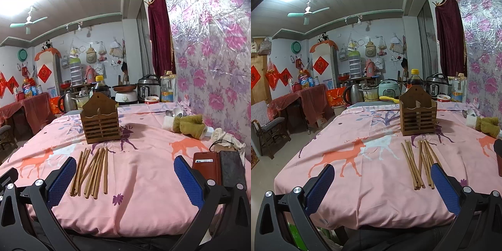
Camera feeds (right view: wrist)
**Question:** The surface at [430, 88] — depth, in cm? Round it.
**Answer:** I'd estimate 105 centimeters.

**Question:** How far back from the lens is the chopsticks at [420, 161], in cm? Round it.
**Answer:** About 32 centimeters from the camera.

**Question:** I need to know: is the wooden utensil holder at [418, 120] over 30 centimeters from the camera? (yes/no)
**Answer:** yes

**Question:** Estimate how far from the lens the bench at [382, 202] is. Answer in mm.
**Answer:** 219 millimeters, roughly.

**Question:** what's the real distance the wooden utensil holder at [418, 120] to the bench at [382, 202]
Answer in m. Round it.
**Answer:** The distance is about 0.34 meters.

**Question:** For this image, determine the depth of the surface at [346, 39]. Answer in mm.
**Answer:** Depth: 2238 millimeters.

